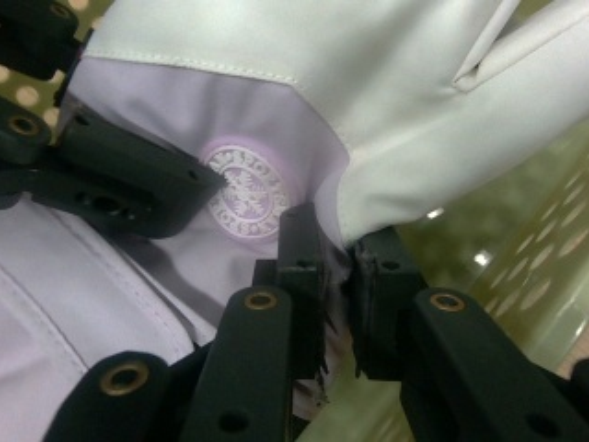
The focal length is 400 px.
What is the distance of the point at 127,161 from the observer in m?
0.079

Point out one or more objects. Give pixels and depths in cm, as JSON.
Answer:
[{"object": "round embroidered badge", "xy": [245, 192], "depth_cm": 9.3}]

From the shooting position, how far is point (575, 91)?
0.239 feet

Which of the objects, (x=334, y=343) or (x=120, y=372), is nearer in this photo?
(x=120, y=372)

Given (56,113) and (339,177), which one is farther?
(56,113)

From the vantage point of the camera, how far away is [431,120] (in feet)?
0.264

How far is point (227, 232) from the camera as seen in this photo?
97 mm

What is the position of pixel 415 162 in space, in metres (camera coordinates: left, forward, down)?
(-0.025, 0.084, -0.012)

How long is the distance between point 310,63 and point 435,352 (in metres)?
0.057

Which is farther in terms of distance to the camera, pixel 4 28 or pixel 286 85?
pixel 4 28

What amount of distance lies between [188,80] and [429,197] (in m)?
0.062

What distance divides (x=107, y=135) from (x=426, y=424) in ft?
0.280

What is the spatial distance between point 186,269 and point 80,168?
0.107ft

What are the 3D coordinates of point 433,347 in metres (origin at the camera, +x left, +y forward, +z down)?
(-0.022, 0.063, 0.020)

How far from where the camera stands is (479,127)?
3.10 inches

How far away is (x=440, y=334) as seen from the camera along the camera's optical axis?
6.3 centimetres

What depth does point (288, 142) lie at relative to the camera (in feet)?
0.290

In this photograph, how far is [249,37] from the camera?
0.078 metres
